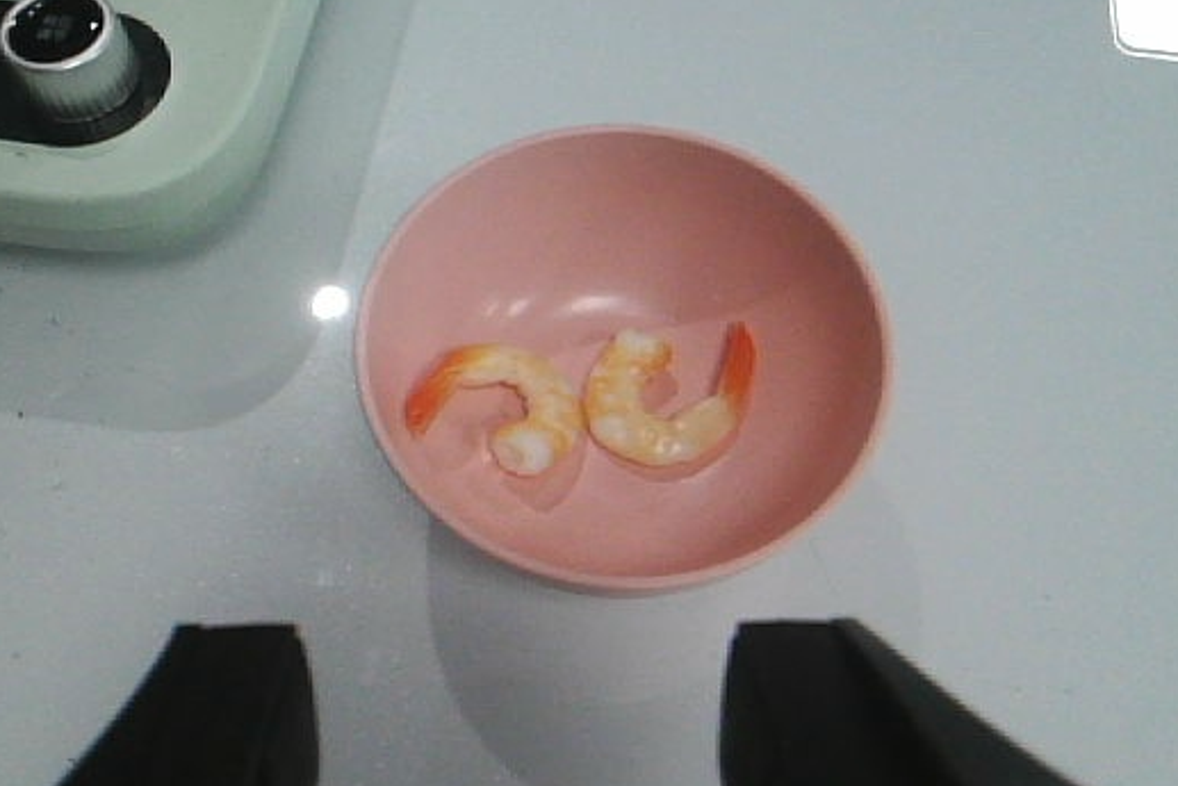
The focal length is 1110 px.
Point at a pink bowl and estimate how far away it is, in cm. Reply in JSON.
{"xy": [582, 235], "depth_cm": 33.4}
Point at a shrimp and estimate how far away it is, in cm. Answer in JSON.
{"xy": [536, 440], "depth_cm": 31.6}
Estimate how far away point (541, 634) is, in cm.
30.7
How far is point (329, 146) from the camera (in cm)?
39.1
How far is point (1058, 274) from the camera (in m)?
0.359
